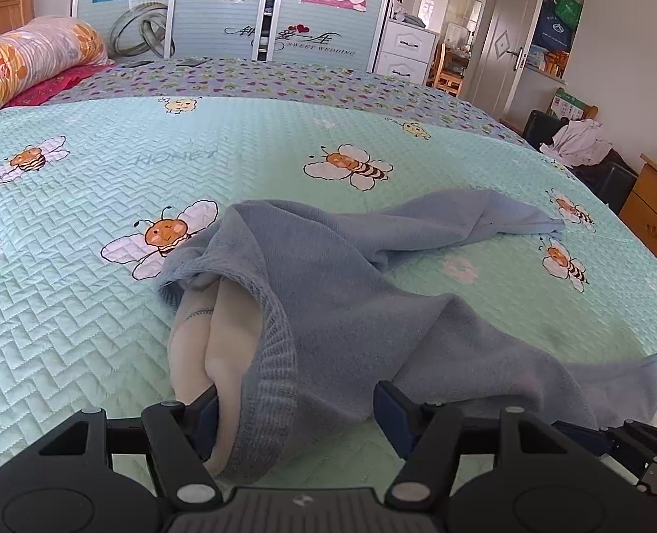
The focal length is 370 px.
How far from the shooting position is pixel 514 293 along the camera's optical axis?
405 mm

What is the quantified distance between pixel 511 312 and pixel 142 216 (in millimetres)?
439

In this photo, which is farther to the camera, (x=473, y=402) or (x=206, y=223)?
(x=206, y=223)

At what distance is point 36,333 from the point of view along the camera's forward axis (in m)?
0.23

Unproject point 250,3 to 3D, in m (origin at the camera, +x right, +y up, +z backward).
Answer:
(-0.447, 1.683, -1.819)

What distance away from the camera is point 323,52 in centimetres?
212.0

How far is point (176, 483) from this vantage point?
0.06 meters

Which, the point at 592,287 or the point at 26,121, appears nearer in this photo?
the point at 592,287

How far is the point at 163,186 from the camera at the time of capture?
0.44 meters

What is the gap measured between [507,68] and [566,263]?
261.4cm

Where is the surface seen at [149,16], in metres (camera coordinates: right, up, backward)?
(-1.082, 1.634, -1.706)

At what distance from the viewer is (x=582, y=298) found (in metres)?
0.44

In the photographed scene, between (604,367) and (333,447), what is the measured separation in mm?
326

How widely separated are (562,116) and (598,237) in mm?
1787

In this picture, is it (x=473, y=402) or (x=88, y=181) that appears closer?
(x=473, y=402)

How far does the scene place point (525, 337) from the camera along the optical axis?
0.35 meters

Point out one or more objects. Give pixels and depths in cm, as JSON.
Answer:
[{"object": "bed", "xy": [64, 310], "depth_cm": 25.7}]

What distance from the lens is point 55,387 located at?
20.2 centimetres
